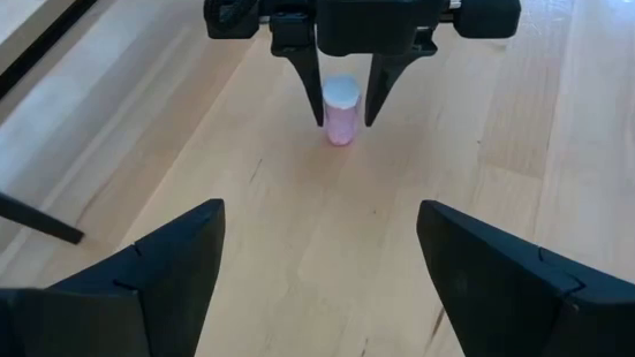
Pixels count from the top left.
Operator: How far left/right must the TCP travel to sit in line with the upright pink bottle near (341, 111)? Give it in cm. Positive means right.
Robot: 2.9
